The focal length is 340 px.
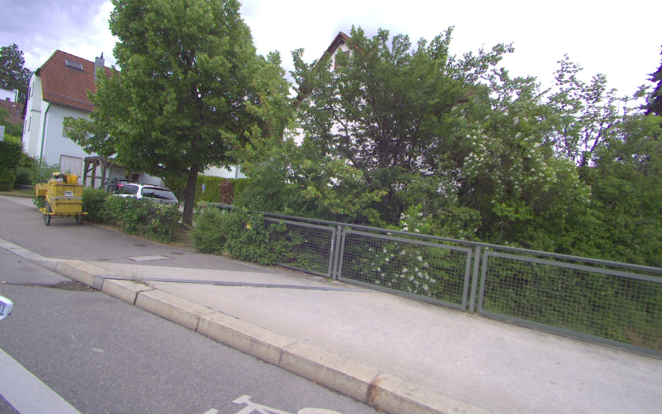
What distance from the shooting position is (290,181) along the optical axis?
27.1 ft

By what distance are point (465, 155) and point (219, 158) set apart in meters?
6.94

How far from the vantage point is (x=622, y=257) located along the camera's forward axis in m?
8.81

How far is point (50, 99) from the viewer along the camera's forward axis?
24.0 meters

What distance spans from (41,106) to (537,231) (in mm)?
34469

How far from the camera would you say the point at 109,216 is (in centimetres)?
1054

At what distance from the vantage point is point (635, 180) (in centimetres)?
944

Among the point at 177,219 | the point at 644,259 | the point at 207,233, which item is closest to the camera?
the point at 207,233

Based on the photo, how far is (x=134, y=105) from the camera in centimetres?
969

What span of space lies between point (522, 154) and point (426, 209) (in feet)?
7.96

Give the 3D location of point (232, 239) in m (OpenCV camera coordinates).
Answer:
(-2.27, 0.51, 7.70)

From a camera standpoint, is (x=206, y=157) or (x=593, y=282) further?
(x=206, y=157)

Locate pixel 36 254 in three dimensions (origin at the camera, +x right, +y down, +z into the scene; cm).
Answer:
(-580, 73, 667)

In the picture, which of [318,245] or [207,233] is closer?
[318,245]

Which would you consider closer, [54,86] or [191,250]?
[191,250]

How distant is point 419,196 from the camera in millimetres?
7633

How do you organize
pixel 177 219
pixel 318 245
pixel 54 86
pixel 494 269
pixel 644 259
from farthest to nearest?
pixel 54 86 → pixel 644 259 → pixel 177 219 → pixel 494 269 → pixel 318 245

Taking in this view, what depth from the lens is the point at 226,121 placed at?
9.73 meters

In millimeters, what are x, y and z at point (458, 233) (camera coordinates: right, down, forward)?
(2940, 394, 7944)

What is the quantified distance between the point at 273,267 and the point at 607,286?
8.70 m

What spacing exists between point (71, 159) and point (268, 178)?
84.8 ft

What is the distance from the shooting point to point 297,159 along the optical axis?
7.73m

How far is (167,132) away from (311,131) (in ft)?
15.3
